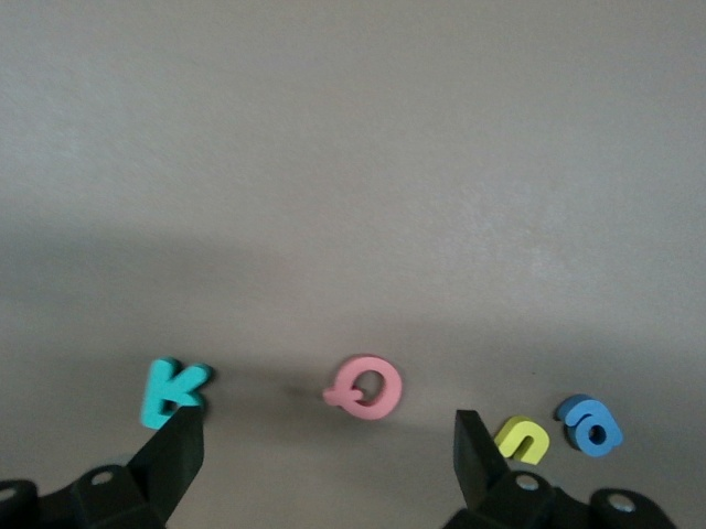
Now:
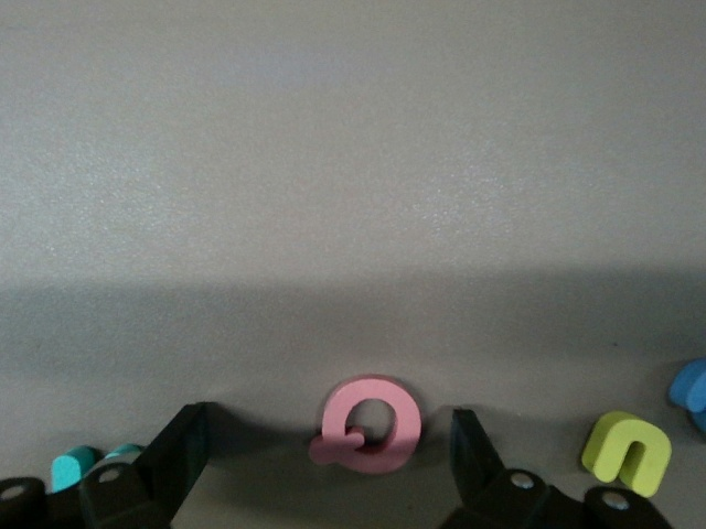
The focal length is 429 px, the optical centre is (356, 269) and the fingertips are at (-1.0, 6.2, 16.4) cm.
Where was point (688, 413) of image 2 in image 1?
[565, 426]
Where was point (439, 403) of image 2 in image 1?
[414, 384]
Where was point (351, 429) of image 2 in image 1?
[355, 387]
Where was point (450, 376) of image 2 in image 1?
[425, 368]
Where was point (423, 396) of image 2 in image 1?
[405, 376]
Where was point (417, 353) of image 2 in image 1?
[408, 348]
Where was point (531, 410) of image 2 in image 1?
[469, 402]
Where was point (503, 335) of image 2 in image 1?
[465, 350]
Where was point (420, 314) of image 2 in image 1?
[416, 325]
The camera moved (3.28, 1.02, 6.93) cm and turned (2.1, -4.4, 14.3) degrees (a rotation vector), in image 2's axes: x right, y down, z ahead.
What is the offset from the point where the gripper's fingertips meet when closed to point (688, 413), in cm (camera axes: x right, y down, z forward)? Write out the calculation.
Match in image 1: (565, 426)
Lens distortion: small
Without the rotation = (565, 426) rotated by (-2.1, 4.4, -14.3) degrees = (647, 387)
Disparity in x = 647 - 688 = -41 px
Pixels from centre = 647 - 356 = 291 px
Depth = (focal length * move right - pixels from centre * move ahead) / disparity = (429 * 3.28 - 291 * 6.93) / (-41) = (1407.12 - 2016.63) / (-41) = -609.51 / (-41) = 14.9 cm
Right of the camera: about 11.7 cm
Down from the camera: about 5.1 cm
Offset = (right, down, depth) - fingertips = (11.7, 5.1, 14.9) - (-1.0, 6.2, 16.4) = (12.7, -1.1, -1.5) cm
Between the fingers? no
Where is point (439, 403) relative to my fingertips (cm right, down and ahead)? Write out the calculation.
Match in image 1: (414, 384)
Lens distortion: small
Without the rotation = (414, 384) rotated by (-2.1, 4.4, -14.3) degrees = (478, 380)
Disparity in x = 478 - 439 = 39 px
Pixels from centre = 478 - 356 = 122 px
Depth = (focal length * move right - pixels from centre * move ahead) / disparity = (429 * 3.28 - 122 * 6.93) / 39 = (1407.12 - 845.46) / 39 = 561.66 / 39 = 14.4 cm
Right of the camera = (x - centre x) * depth / focal length = (439 - 356) * 14.4 / 429 = 2.8 cm
Down from the camera = (y - centre y) * depth / focal length = (403 - 269) * 14.4 / 429 = 4.5 cm
Offset = (right, down, depth) - fingertips = (2.8, 4.5, 14.4) - (-1.0, 6.2, 16.4) = (3.8, -1.7, -2.0) cm
Between the fingers? maybe
